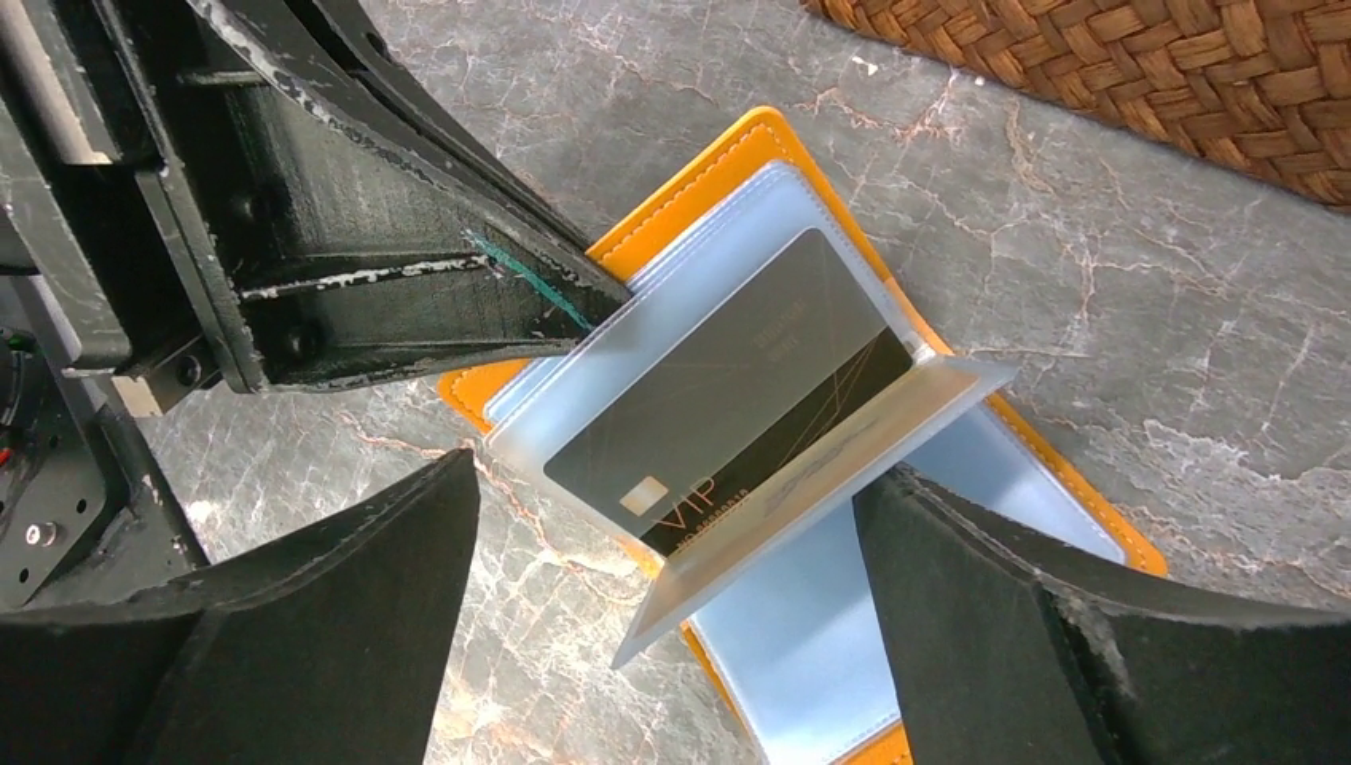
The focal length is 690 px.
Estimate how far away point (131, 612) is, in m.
0.06
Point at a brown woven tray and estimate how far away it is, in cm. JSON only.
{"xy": [1217, 75], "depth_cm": 14.5}
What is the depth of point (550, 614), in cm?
20.8
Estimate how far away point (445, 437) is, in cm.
23.7
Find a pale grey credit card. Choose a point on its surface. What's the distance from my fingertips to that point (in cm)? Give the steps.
Where the fingertips would meet: at (664, 462), depth ≈ 15.0 cm
Pale grey credit card: at (791, 327), depth ≈ 14.6 cm
Ahead = object depth − fingertip depth = 14.6 − 15.0 = -0.4 cm
Right of the fingertips ≈ 2.7 cm
Down from the fingertips ≈ -2.9 cm
Distance = √(ahead² + right² + down²) = √((-0.4)² + 2.7² + (-2.9)²) = 4.0 cm
